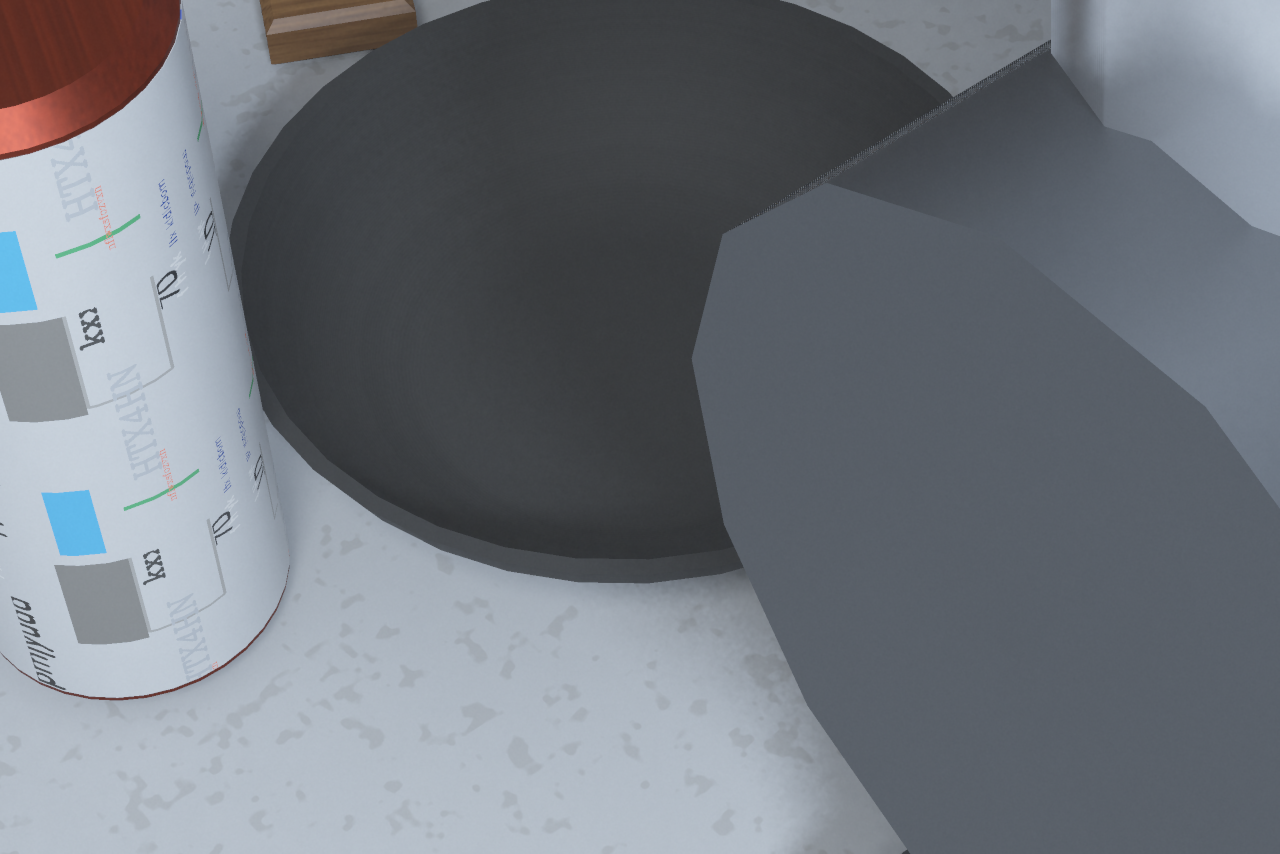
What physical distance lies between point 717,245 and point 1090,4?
0.310 meters

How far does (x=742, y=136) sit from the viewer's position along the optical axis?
0.522m

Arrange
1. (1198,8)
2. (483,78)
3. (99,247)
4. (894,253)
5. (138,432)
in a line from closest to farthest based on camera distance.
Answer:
(1198,8), (894,253), (99,247), (138,432), (483,78)

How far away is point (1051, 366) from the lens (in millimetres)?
202

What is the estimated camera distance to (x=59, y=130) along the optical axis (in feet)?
1.178

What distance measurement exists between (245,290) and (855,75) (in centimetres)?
12.1

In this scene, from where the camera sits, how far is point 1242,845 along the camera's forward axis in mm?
215

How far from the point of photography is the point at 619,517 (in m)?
0.476

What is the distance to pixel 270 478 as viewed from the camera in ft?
1.478

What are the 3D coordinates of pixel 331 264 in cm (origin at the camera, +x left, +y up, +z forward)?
(5.6, 2.9, 49.8)

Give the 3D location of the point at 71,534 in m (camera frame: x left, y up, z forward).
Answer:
(0.086, -0.016, 0.419)

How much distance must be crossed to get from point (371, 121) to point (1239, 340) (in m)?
0.334

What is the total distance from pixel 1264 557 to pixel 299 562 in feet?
0.994

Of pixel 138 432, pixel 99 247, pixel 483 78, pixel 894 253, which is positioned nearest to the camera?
pixel 894 253

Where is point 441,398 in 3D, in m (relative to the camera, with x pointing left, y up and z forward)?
(0.036, 0.005, 0.494)

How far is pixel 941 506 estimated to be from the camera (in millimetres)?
227

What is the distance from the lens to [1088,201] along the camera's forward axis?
20.1 cm

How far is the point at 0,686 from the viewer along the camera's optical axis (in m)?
0.461

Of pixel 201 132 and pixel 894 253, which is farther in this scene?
pixel 201 132

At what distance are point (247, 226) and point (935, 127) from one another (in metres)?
0.279

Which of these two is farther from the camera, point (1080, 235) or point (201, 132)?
point (201, 132)

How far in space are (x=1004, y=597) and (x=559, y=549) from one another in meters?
0.241

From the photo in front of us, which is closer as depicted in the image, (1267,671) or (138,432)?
(1267,671)
